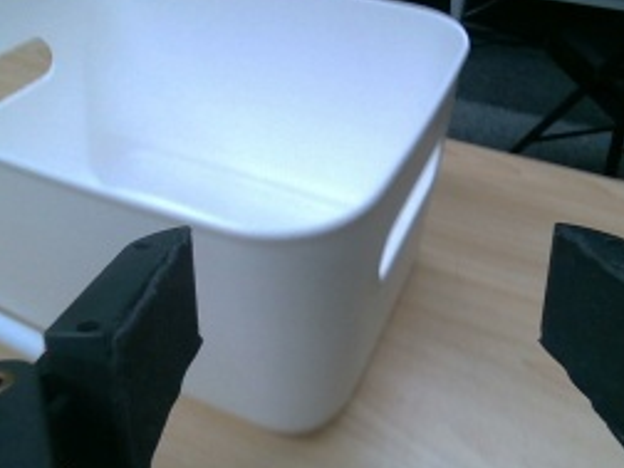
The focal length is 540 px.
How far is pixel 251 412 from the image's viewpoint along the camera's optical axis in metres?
0.254

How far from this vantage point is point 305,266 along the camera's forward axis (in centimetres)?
17.3

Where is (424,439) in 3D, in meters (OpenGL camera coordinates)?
(0.055, -0.100, -0.263)

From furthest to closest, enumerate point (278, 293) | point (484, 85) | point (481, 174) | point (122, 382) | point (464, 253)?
point (484, 85), point (481, 174), point (464, 253), point (278, 293), point (122, 382)

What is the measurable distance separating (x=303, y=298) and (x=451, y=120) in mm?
1543

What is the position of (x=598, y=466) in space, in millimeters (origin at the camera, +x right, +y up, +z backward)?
(136, -110, -253)

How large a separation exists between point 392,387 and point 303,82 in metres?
0.190

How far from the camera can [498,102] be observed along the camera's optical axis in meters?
1.687

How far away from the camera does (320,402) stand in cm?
24.2

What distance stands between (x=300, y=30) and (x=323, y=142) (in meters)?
0.073

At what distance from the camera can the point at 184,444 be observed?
0.260m

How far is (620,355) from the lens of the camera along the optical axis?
0.077 meters

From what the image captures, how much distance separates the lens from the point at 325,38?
314 mm

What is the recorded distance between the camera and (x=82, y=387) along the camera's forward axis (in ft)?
0.220

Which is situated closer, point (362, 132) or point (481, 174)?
point (362, 132)

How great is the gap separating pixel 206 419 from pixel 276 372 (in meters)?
0.072

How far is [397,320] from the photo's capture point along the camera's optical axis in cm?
31.2

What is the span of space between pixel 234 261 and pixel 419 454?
0.486 feet

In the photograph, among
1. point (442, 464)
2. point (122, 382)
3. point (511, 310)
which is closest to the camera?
point (122, 382)

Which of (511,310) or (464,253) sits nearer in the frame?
(511,310)

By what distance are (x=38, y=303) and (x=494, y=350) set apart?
0.804 ft

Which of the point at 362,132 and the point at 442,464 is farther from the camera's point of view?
the point at 362,132

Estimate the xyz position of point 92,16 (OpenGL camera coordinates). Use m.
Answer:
(-0.143, 0.142, -0.349)
